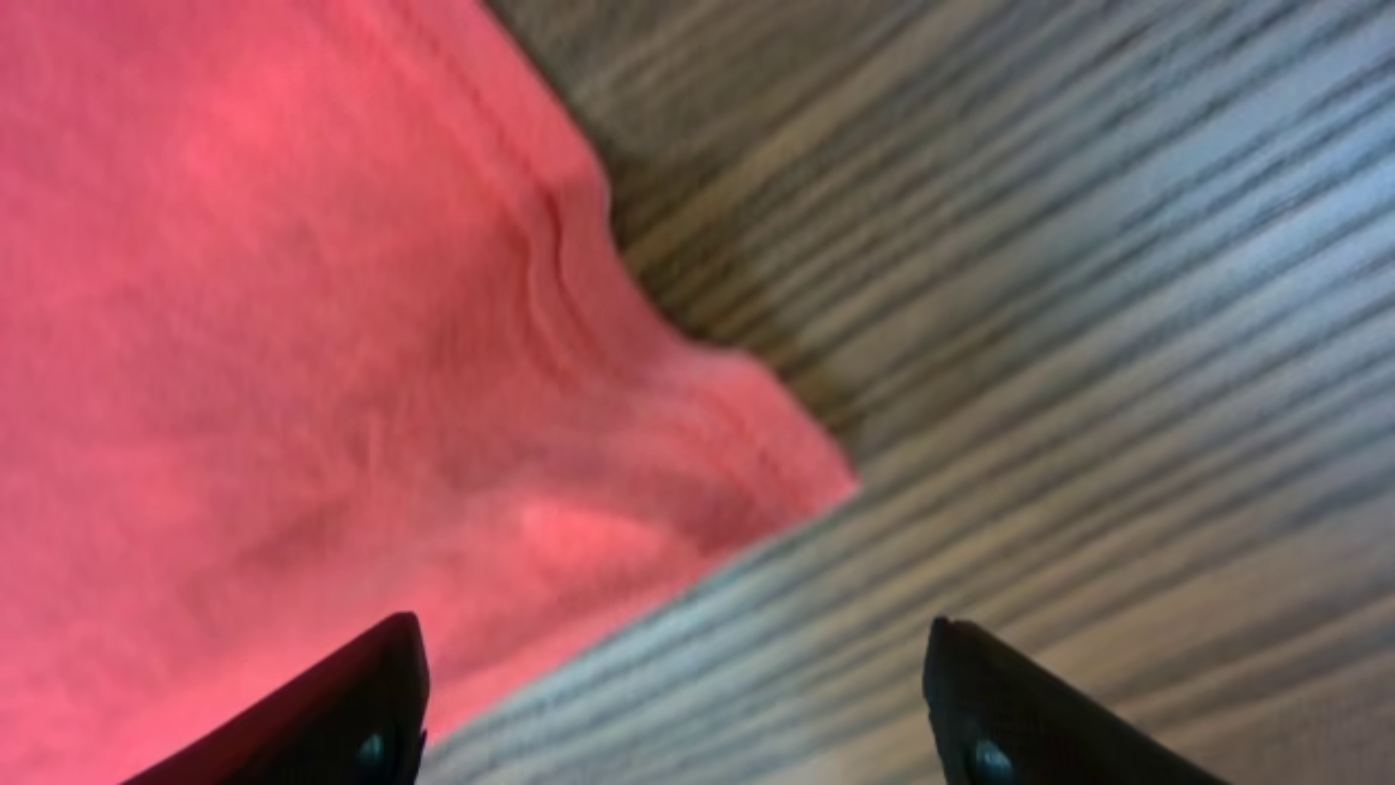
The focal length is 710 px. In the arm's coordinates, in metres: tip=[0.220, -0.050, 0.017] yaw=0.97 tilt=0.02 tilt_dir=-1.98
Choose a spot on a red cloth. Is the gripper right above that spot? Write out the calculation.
Red cloth: at (365, 413)
Where the gripper would land: (695, 519)
Error right in the picture: about -0.055 m
Error up in the picture: about 0.020 m
Picture right, in the arm's axes = (cos(yaw), sin(yaw)) = (cos(0.97), sin(0.97)) = (0.565, 0.825)
Picture up, in the arm's axes = (-sin(yaw), cos(yaw)) = (-0.825, 0.565)
Move = error right * picture right + error up * picture up = -0.055 * (0.565, 0.825) + 0.020 * (-0.825, 0.565) = (-0.048, -0.034) m
Goal = tip + move = (0.220, -0.050) + (-0.048, -0.034) = (0.172, -0.084) m
Distance to move = sqrt((-0.048)^2 + (-0.034)^2) = 0.059 m
Lined up (within 0.02 m)? 0.059 >= 0.02, so no
